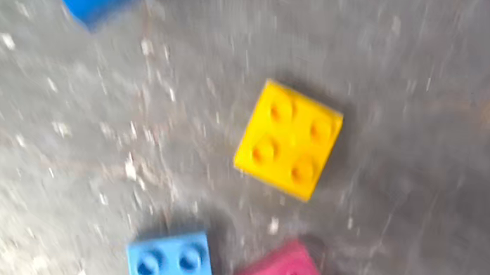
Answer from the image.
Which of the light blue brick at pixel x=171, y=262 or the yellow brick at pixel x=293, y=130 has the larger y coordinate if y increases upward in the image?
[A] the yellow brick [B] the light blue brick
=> [A] the yellow brick
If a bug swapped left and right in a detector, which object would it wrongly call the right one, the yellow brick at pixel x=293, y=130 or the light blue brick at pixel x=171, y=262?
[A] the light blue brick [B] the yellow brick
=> [A] the light blue brick
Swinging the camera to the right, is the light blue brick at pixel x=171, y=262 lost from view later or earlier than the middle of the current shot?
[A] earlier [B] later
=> [A] earlier
